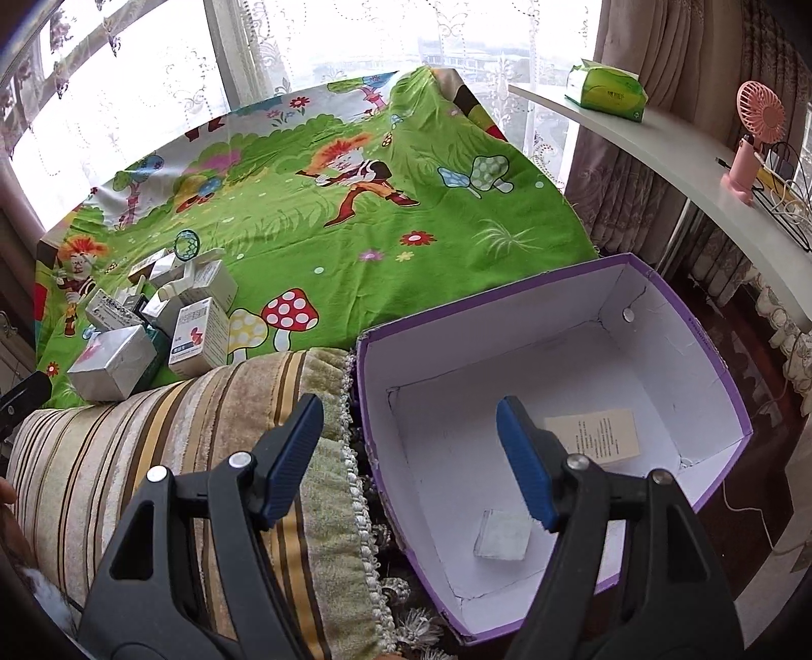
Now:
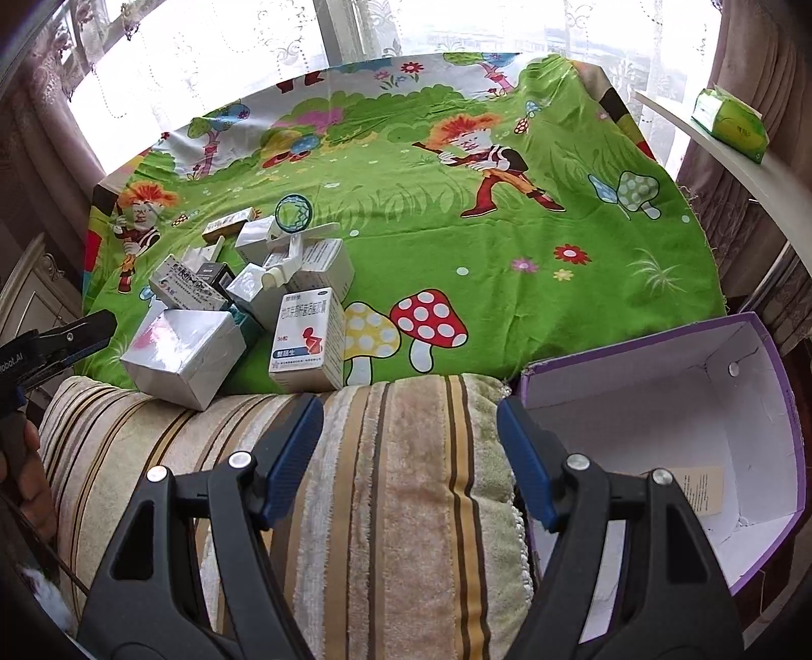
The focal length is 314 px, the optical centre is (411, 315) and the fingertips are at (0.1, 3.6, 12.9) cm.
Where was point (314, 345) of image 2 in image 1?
[197, 339]
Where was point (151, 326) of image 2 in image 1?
[89, 346]
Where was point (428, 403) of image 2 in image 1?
[268, 364]
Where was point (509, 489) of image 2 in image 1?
[339, 430]
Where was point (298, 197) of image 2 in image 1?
[188, 231]
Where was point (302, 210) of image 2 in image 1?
[191, 241]
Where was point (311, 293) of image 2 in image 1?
[198, 303]
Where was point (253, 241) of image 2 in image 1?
[162, 273]
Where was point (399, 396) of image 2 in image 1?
[248, 363]
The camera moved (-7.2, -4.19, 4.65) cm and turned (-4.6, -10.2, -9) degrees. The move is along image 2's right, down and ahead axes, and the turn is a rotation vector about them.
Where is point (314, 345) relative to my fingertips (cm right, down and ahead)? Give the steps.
Same point in image 1: (197, 339)
Lens distortion: large, but it has little effect on this depth
With the camera's turn undone = (197, 339) rotated by (4.6, 10.2, 9) degrees = (271, 286)
Shift in y = 286 - 345 = -59 px
Pixels from centre = 286 - 315 = -29 px
Depth = (focal length * move down - pixels from centre * move ahead) / shift = (314 * (-4.19) - (-29) * 4.65) / (-59) = (-1315.66 - (-134.85)) / (-59) = -1180.81 / (-59) = 20.0 cm
Right of the camera ~ -6.4 cm
Down from the camera ~ 2.0 cm
Offset = (right, down, depth) - fingertips = (-6.4, 2.0, 20.0) - (0.1, 3.6, 12.9) = (-6.5, -1.6, 7.1) cm
Between the fingers? no
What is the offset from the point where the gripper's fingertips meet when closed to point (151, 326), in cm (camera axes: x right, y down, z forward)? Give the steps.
Same point in image 1: (89, 346)
Lens distortion: too large to triangulate
Depth by eye ~ 18.7 cm
Right of the camera ~ -20.8 cm
Down from the camera ~ 0.8 cm
Offset = (right, down, depth) - fingertips = (-20.8, 0.8, 18.7) - (0.1, 3.6, 12.9) = (-20.9, -2.8, 5.8) cm
Between the fingers? no
